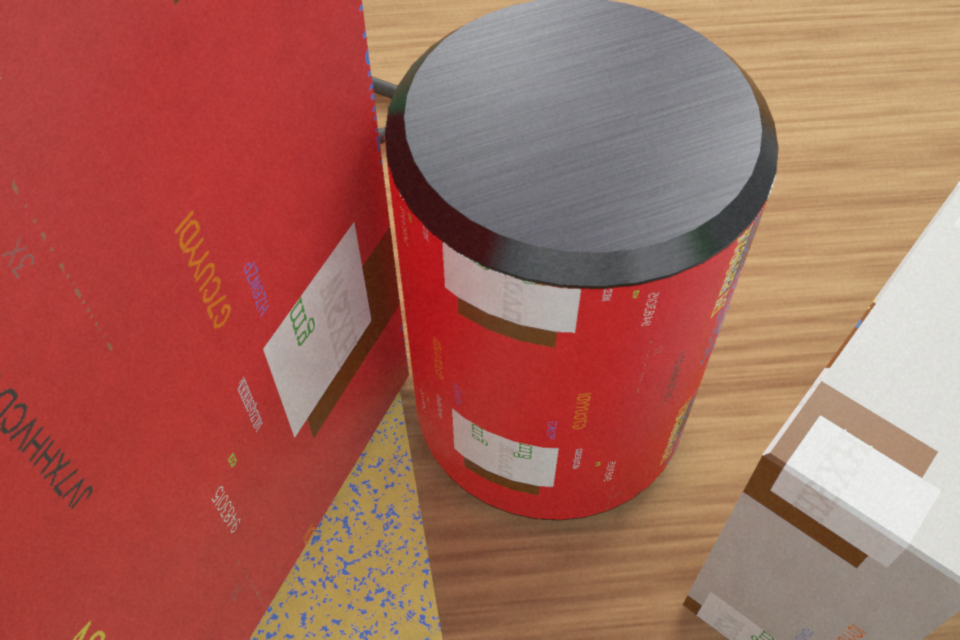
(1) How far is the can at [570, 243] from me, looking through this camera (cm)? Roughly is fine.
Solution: 16
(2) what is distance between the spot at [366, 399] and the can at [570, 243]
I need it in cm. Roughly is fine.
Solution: 10
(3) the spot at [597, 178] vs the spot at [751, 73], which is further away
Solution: spot at [751, 73]
